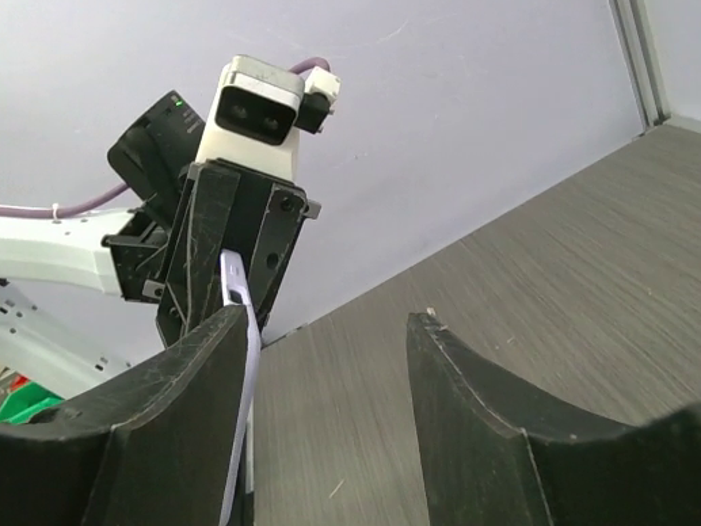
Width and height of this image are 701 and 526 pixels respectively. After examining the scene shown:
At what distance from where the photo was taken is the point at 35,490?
5.0 centimetres

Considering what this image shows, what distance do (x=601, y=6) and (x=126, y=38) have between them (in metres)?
0.649

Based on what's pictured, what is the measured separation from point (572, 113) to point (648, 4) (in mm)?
166

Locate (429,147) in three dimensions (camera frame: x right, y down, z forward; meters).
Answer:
(0.117, -0.173, 0.796)

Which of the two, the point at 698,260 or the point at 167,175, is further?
the point at 698,260

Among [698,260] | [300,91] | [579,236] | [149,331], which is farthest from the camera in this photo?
[149,331]

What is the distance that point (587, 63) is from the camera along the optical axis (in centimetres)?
77.8

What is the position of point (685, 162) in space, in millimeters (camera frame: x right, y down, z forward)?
(424, -128, 679)

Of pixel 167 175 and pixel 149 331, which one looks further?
pixel 149 331

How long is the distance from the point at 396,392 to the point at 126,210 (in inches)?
13.85

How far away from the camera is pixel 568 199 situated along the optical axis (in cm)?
74.1

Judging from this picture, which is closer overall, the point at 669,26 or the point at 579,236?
the point at 579,236

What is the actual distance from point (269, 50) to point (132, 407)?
2.300 feet

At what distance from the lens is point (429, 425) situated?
0.115 meters

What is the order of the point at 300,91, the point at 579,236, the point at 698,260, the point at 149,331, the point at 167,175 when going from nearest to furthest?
1. the point at 300,91
2. the point at 167,175
3. the point at 698,260
4. the point at 579,236
5. the point at 149,331

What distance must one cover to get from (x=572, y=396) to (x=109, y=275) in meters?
0.416

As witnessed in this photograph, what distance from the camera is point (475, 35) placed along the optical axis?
738 millimetres

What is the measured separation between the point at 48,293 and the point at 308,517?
548 millimetres

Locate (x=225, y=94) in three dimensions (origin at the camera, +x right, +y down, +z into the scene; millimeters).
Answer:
(-66, -89, 277)

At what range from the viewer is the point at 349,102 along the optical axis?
0.750 metres

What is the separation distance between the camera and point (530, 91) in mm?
784

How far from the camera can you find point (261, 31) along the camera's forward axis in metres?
0.694

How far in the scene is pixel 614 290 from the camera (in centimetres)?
56.5
